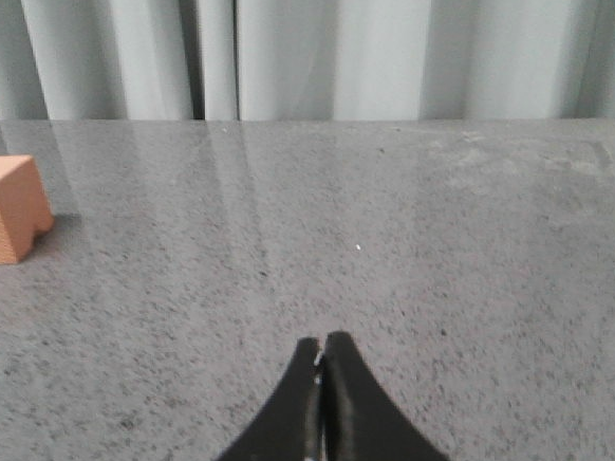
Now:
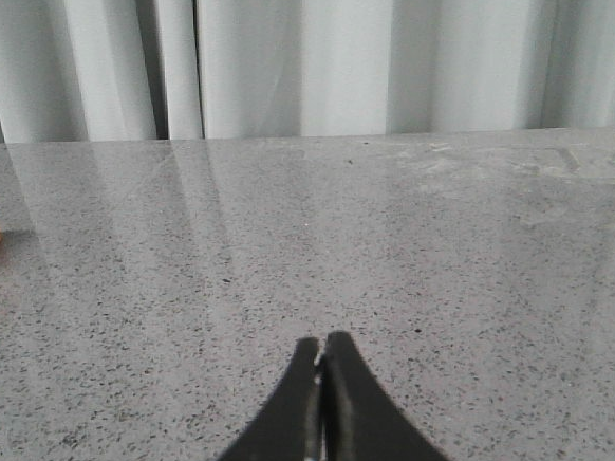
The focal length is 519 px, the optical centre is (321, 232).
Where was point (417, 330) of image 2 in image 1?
[443, 332]
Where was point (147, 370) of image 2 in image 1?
[193, 360]
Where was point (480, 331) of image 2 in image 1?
[502, 336]
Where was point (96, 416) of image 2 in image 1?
[149, 401]
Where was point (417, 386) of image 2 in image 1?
[441, 387]
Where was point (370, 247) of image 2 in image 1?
[399, 244]
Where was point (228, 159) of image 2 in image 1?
[263, 143]
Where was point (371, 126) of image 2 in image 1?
[404, 111]
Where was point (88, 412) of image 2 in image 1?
[141, 398]
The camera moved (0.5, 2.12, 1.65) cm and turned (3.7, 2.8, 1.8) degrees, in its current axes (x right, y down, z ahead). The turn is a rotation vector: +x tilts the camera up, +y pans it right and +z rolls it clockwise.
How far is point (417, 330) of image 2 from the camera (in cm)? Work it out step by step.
Match in image 1: (443, 332)
Lens distortion: small
With the camera's turn undone = (443, 332) rotated by (-3.7, -2.8, -1.8) degrees = (422, 362)
Parallax in y = 362 - 330 = 32 px
Pixels from centre = 362 - 232 = 130 px
Depth = (focal length * move down - pixels from centre * move ahead) / parallax = (519 * 2.12 - 130 * 1.65) / 32 = (1100.28 - 214.5) / 32 = 885.78 / 32 = 27.7 cm
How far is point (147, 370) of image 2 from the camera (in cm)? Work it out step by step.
Match in image 1: (193, 360)
Lens distortion: small
With the camera's turn undone = (193, 360) rotated by (-3.7, -2.8, -1.8) degrees = (168, 403)
Parallax in y = 403 - 370 = 33 px
Pixels from centre = 403 - 232 = 171 px
Depth = (focal length * move down - pixels from centre * move ahead) / parallax = (519 * 2.12 - 171 * 1.65) / 33 = (1100.28 - 282.15) / 33 = 818.13 / 33 = 24.8 cm
